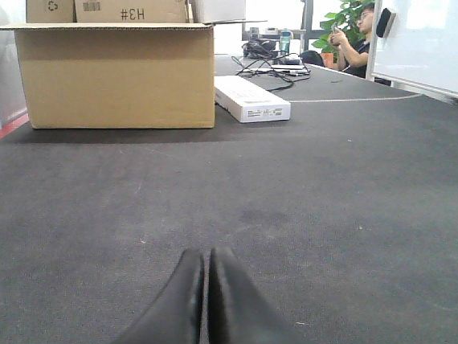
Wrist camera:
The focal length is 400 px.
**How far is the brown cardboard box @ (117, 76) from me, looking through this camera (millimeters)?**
Somewhere near 924 mm.

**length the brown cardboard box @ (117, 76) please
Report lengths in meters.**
I'd guess 0.442 m.

